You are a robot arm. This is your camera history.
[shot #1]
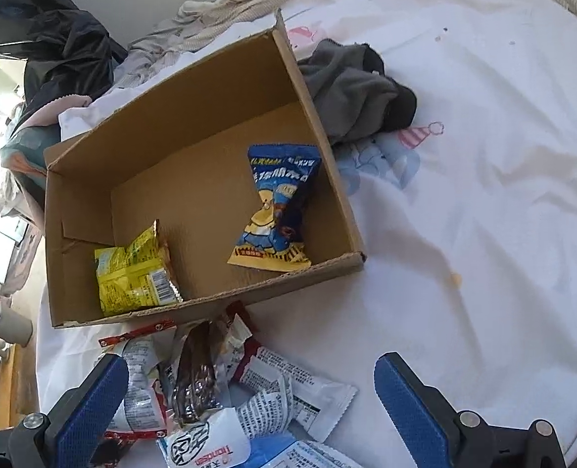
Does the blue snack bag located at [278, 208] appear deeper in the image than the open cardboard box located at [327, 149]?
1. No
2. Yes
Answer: 2.
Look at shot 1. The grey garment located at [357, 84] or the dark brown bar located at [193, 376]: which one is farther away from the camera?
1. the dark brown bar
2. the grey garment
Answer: 2.
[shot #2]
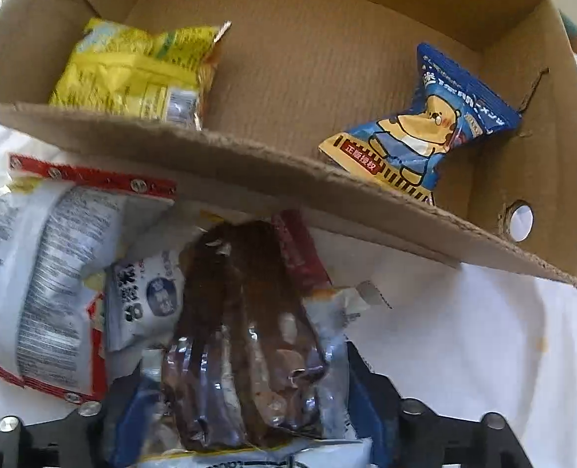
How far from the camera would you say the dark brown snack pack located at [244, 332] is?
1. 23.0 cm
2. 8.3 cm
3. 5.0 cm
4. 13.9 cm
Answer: 2.
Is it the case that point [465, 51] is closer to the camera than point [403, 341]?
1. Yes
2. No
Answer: 2.
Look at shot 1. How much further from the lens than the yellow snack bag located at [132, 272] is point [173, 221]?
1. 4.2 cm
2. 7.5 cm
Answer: 1.
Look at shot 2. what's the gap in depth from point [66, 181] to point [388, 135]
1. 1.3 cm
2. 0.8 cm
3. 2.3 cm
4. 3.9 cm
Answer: 4.
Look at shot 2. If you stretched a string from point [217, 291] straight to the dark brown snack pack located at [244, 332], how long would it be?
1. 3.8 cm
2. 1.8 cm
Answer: 2.
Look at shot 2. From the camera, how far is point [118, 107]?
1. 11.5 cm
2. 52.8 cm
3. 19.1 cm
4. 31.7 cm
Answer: 1.
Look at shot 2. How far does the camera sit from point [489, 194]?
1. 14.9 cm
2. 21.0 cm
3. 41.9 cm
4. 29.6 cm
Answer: 1.
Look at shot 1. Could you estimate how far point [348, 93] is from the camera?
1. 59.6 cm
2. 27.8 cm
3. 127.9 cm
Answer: 2.
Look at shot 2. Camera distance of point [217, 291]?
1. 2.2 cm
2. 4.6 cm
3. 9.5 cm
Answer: 3.
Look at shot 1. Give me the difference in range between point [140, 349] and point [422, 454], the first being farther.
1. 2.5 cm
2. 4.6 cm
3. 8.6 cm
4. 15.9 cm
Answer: 4.
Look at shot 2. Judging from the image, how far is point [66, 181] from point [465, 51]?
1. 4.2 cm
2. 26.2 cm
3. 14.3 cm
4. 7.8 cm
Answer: 2.
